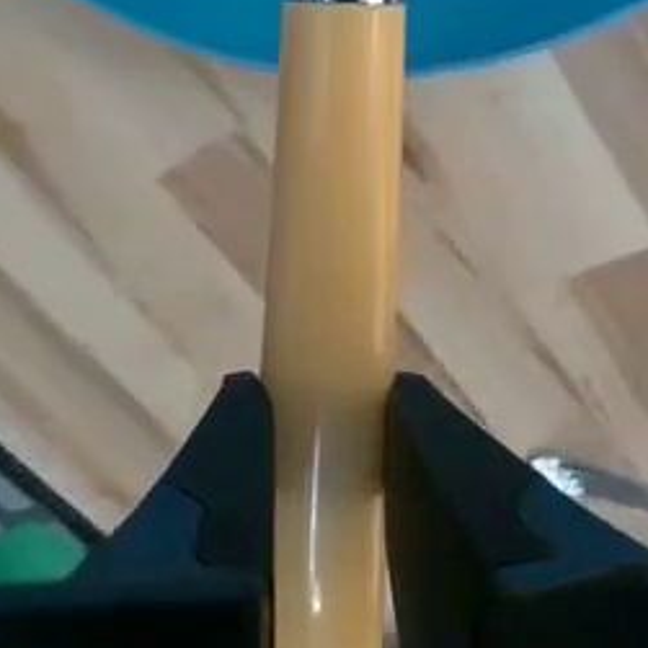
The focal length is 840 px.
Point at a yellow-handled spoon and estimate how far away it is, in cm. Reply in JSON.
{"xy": [339, 223], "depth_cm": 9.7}
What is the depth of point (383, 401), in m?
0.100
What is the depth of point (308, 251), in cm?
9.7
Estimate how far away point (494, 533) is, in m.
0.067
